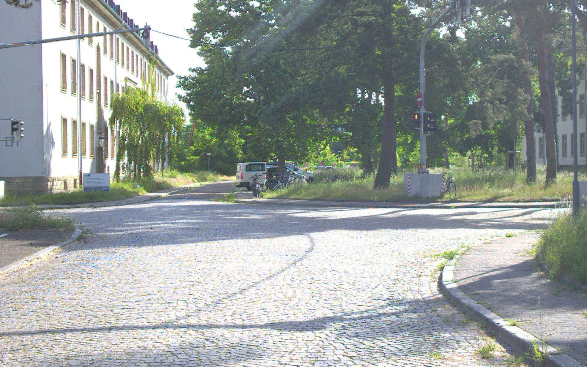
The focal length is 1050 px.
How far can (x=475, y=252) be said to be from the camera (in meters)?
17.6

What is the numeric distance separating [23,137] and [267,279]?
30.7 metres

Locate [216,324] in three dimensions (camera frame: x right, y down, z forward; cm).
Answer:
(-73, 140, 1023)

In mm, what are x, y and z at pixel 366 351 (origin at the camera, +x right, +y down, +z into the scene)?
(629, 1431, 8774)

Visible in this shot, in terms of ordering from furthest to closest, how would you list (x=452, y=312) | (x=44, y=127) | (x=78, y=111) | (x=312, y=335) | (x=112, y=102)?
(x=112, y=102) > (x=78, y=111) > (x=44, y=127) > (x=452, y=312) > (x=312, y=335)

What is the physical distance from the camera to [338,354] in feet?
28.1

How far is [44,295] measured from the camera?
12.8 metres

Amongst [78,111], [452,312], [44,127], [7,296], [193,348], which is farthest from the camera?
[78,111]

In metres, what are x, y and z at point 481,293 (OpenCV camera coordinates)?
(2.16, 1.29, 11.97)

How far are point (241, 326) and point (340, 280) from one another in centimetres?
416

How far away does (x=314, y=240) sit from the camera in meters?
21.2

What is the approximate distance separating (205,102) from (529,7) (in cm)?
2654

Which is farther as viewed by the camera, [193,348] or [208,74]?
[208,74]

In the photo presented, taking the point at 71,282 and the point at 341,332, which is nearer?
the point at 341,332

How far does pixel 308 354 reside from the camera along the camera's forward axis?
28.4ft

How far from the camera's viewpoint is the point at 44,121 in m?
51.7

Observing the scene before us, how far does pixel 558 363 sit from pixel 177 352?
3066mm

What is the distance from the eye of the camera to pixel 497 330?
971cm

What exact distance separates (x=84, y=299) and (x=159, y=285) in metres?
1.32

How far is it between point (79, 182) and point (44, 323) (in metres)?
48.6

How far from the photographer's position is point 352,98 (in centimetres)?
4439

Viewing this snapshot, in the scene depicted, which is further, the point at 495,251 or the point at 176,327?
the point at 495,251

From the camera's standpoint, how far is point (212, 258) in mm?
17277
